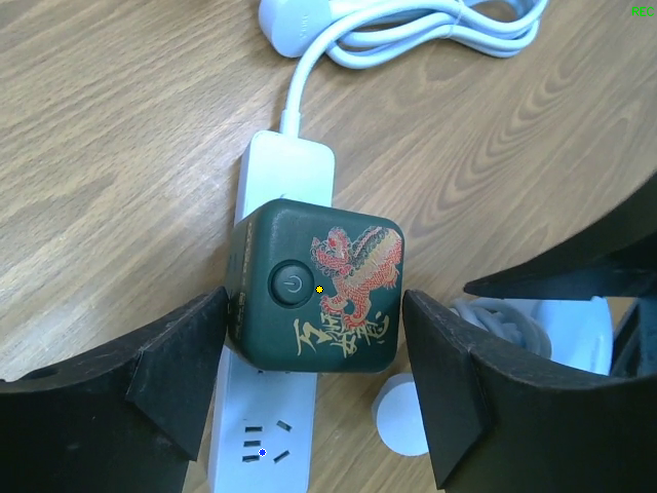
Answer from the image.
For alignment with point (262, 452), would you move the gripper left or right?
Left
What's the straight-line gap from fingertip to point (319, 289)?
About 1.8 centimetres
